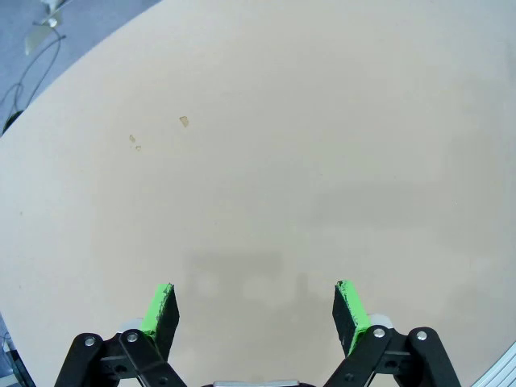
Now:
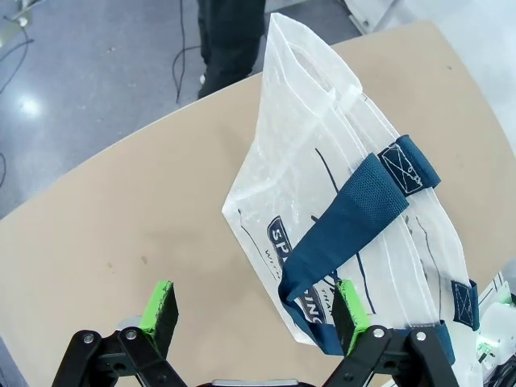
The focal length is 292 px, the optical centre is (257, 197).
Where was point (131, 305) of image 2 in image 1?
[160, 192]
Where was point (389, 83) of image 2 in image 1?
out of view
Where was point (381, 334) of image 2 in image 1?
on the gripper
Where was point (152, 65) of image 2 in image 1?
hidden
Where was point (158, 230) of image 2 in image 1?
[204, 78]
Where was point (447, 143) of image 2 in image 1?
out of view
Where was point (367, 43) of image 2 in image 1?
out of view
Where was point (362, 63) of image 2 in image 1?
out of view
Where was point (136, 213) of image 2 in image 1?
[173, 64]
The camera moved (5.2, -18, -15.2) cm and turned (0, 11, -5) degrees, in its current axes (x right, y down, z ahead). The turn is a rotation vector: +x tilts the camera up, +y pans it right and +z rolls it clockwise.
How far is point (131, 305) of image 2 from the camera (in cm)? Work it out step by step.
Match in image 1: (160, 192)
Lens distortion: too large to triangulate
Depth by eye ≈ 39.7 cm
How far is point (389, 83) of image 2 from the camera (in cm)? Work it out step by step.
Match in image 1: out of view, so can't triangulate
Depth by eye ≈ 49.9 cm
